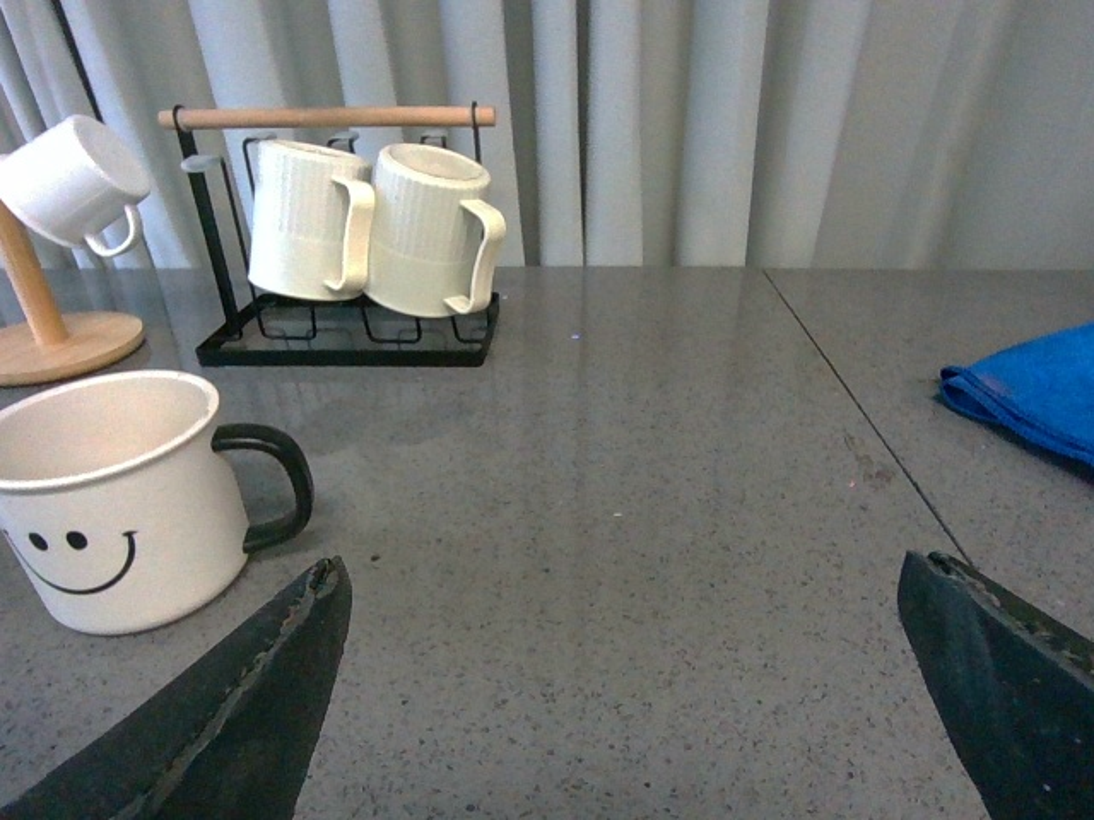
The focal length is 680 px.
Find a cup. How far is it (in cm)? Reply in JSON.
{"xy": [127, 528], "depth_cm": 26.4}
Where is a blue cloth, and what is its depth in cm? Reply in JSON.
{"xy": [1031, 388], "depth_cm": 42.3}
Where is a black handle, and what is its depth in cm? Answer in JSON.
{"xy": [233, 436], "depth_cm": 29.2}
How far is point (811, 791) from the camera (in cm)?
23.0
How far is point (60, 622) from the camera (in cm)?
29.0
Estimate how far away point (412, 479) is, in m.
0.392
